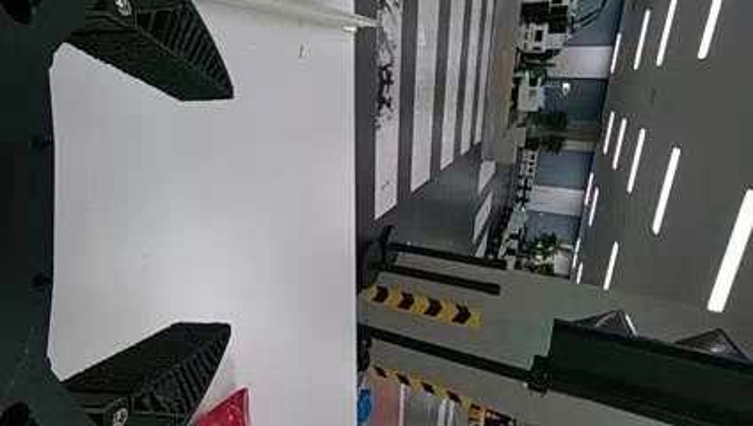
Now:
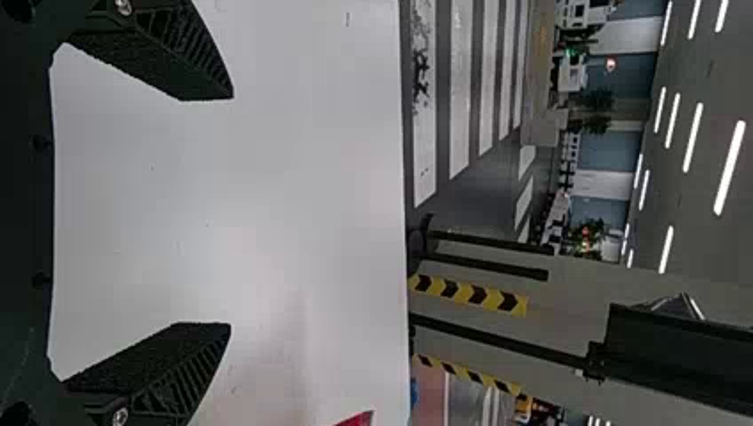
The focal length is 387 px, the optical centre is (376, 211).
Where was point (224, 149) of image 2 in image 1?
[161, 181]
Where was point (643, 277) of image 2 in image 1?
[587, 293]
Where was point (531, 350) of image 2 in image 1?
[481, 364]
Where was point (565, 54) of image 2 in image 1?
[525, 75]
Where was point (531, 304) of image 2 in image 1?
[484, 317]
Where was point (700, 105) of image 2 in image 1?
[643, 131]
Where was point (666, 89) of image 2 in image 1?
[615, 114]
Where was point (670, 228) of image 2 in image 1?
[615, 244]
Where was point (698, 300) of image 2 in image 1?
[632, 316]
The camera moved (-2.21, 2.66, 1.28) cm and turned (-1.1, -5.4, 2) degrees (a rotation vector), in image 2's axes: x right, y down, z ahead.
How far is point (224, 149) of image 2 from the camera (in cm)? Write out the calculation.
Match in image 1: (161, 181)
Lens distortion: small
Corrected for the turn = (161, 181) rotated by (1.1, 5.4, -2) degrees = (205, 182)
Shift in y = 182 − 149 = 33 px
Pixels from centre = 182 − 211 = -29 px
Depth = (focal length × move down − pixels from centre × move ahead) ÷ shift = (387 × 2.66 − (-29) × 1.28) ÷ 33 = (1029.42 − (-37.12)) ÷ 33 = 1066.54 ÷ 33 = 32.3 cm
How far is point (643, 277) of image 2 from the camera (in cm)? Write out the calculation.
Match in image 1: (587, 293)
Lens distortion: small
Corrected for the turn = (587, 293) rotated by (1.1, 5.4, -2) degrees = (639, 281)
Shift in x = 639 − 643 = -4 px, too small to triangulate
Depth ≈ 258.9 cm
